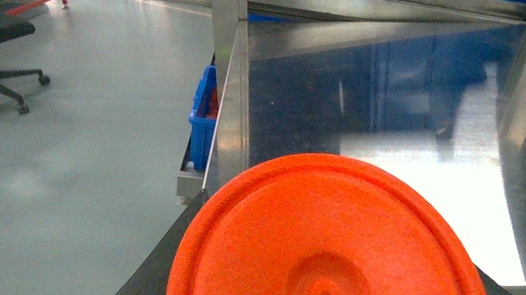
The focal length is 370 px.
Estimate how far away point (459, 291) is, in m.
0.061
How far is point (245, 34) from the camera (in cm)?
63.2
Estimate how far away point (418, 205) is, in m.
0.066
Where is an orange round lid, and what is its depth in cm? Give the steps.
Position in the image: (316, 243)
Opposite edges: (180, 244), (461, 244)
Size in the image = 461 - 180 = 281 px
Real size: about 5.0 cm
Depth = focal length * real size / size in the image = 370 * 5.0 / 281 = 6.6 cm
